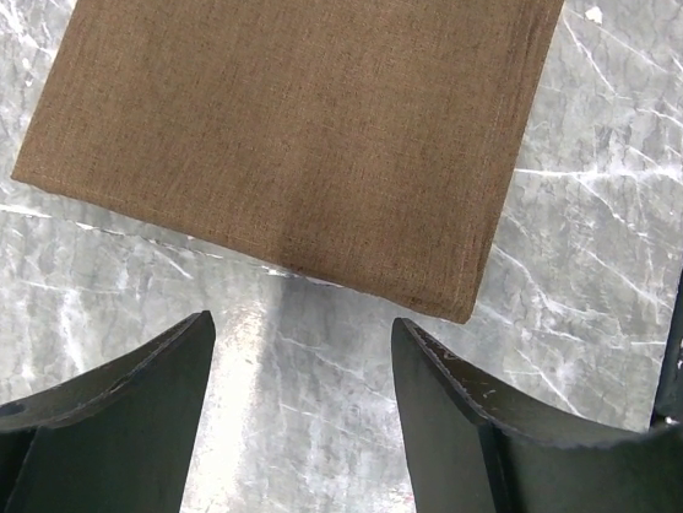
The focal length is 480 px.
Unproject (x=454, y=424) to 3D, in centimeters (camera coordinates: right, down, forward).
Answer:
(1.9, 2.9, 8.2)

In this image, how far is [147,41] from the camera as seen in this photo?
0.251m

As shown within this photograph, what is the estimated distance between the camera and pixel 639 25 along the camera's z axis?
0.870 ft

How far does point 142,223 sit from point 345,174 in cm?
10.9

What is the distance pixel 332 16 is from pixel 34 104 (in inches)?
6.56

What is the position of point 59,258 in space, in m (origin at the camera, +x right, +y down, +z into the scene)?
(-0.149, 0.001, 0.245)

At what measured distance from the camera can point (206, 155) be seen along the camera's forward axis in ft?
0.794

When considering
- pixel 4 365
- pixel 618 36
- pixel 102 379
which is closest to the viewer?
pixel 102 379

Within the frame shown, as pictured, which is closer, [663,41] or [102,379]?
[102,379]

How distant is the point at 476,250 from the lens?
0.804 ft

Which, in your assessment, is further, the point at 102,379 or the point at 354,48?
the point at 354,48

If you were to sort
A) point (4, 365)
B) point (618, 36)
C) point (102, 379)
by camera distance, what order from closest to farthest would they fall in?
point (102, 379), point (4, 365), point (618, 36)

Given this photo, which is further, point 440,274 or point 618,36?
point 618,36

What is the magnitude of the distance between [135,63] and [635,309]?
292 mm

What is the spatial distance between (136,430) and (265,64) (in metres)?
0.211

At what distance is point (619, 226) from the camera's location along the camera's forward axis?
0.843ft

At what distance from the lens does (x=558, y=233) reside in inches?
10.06

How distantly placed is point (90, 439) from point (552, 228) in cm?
24.1

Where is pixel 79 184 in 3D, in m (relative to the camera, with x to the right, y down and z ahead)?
(-0.130, -0.035, 0.231)

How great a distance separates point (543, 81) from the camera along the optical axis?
26.1 cm

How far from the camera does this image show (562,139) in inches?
10.20

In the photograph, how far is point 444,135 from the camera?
253mm

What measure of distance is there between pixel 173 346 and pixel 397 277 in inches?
5.85
